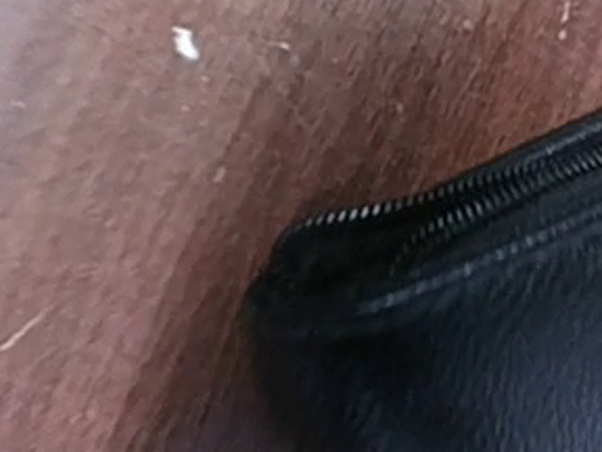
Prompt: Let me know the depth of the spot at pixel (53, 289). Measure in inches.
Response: 3.9 inches.

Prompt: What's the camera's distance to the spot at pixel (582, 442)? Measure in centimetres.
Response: 14.0 centimetres.

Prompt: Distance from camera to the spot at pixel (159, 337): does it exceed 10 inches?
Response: No.

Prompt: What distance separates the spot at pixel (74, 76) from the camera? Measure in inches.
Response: 3.7 inches.

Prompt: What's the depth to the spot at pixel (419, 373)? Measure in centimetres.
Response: 12.2 centimetres.

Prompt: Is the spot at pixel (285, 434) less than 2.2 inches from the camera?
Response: No.

